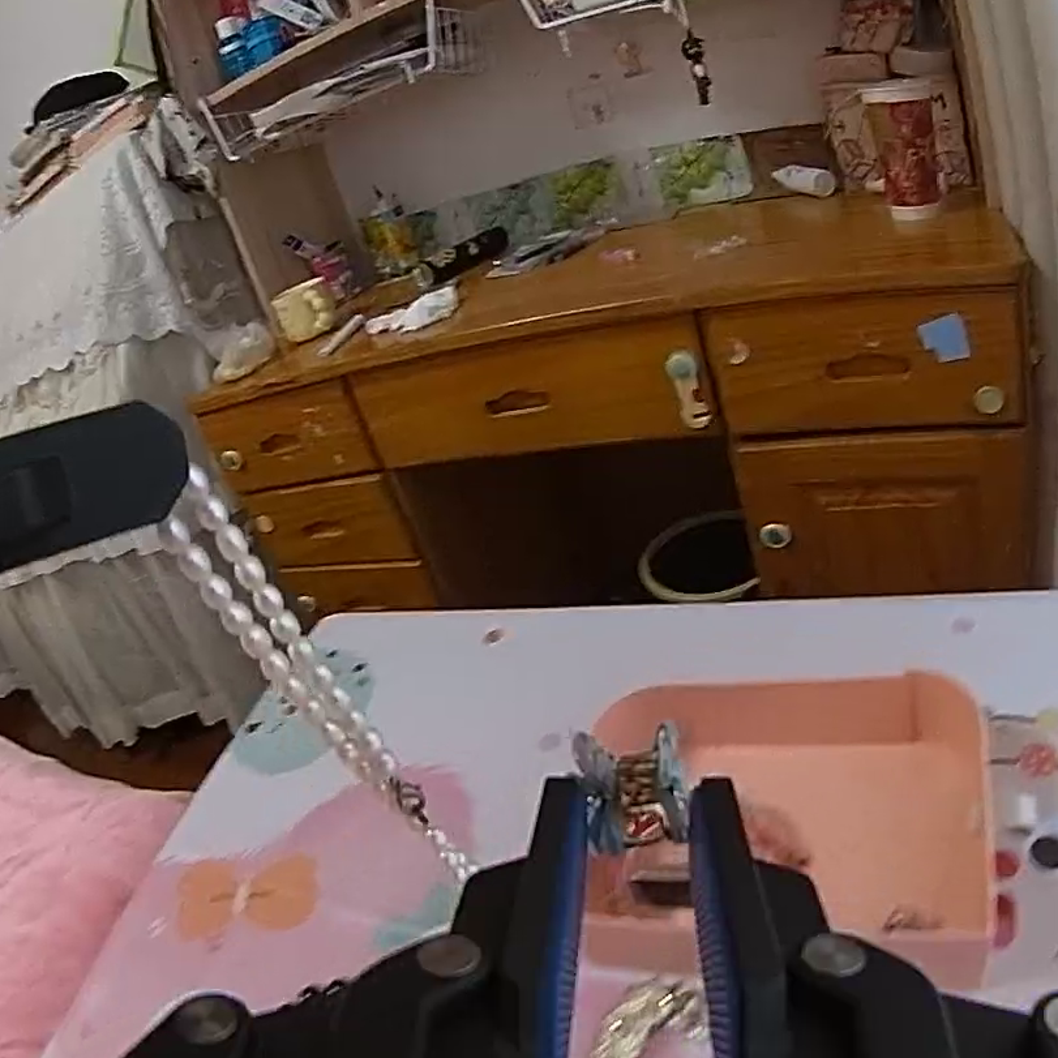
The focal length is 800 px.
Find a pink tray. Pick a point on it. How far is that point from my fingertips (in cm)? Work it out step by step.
Where the fingertips would meet: pixel (642, 813), depth ~ 12.9 cm
Pink tray: pixel (860, 769), depth ~ 36.1 cm
Ahead = object depth - fingertip depth = 36.1 - 12.9 = 23.2 cm
Right of the fingertips ~ 10.5 cm
Down from the fingertips ~ 4.6 cm
Straight-line distance = sqrt(ahead**2 + right**2 + down**2) = sqrt(23.2**2 + 10.5**2 + 4.6**2) = 25.9 cm
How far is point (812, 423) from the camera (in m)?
0.848
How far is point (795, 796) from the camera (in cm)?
35.9
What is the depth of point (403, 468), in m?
1.104
